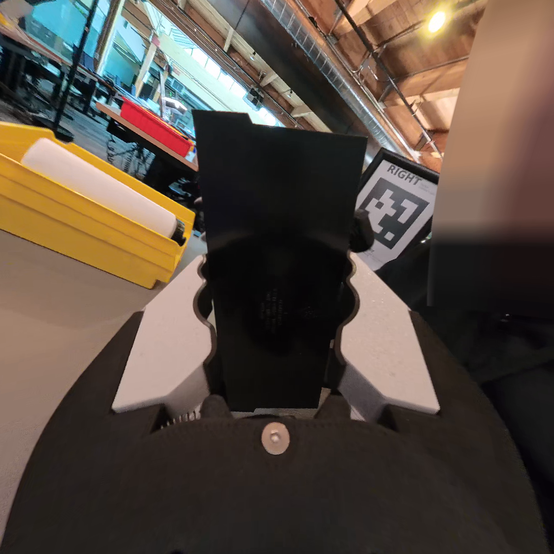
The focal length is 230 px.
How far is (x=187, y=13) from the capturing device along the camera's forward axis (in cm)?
491.6

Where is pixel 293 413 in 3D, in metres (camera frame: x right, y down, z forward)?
(0.022, 0.180, 0.306)

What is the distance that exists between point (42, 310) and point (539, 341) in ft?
1.75

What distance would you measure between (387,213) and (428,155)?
5029mm

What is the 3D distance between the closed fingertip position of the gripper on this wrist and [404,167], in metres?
0.67

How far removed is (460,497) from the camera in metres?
0.04

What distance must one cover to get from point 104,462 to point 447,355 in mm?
93

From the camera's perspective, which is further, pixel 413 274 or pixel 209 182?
pixel 413 274

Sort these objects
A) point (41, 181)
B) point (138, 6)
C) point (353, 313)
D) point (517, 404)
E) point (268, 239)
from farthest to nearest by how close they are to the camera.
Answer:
point (138, 6)
point (41, 181)
point (517, 404)
point (268, 239)
point (353, 313)

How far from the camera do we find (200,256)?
0.12 meters

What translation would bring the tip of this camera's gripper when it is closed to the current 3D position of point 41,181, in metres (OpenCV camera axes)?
(-0.287, -0.101, 0.131)

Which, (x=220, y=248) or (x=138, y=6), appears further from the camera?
(x=138, y=6)

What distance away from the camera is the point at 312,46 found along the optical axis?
303.0cm

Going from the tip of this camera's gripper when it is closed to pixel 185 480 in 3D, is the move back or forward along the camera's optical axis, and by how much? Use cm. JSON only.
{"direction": "back", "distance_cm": 10.8}

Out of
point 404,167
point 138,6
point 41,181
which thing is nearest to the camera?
point 41,181

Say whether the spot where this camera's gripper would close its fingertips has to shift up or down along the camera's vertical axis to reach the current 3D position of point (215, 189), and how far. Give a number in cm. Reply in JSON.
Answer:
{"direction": "up", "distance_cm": 2.5}

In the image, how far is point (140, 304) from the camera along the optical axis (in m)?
0.35

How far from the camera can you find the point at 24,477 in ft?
0.16

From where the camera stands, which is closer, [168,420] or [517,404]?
[168,420]

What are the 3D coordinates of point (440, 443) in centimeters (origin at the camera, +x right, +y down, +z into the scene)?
(3.6, 3.7, 5.2)

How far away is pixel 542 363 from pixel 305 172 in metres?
0.31

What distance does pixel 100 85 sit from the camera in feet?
14.60

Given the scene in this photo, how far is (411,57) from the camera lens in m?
3.22

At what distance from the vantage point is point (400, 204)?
646mm

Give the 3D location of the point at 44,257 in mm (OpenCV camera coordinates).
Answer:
(-314, -27, 314)

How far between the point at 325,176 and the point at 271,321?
0.270 feet

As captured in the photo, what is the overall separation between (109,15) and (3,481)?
24.202ft
